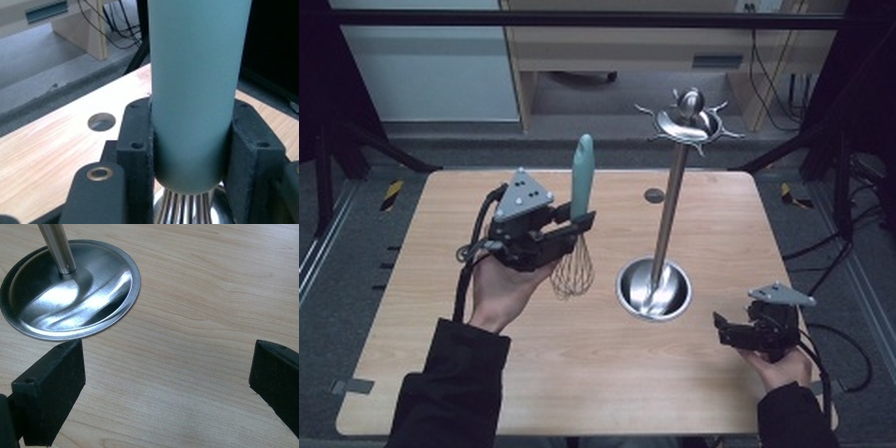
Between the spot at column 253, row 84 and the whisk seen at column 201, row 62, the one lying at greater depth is the spot at column 253, row 84.
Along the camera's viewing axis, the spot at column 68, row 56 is 1826 millimeters out.
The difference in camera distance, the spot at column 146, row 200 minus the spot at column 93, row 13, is -1541 millimeters.
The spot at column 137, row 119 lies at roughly 91 millimeters from the camera.
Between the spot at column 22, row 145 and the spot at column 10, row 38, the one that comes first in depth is the spot at column 22, row 145.
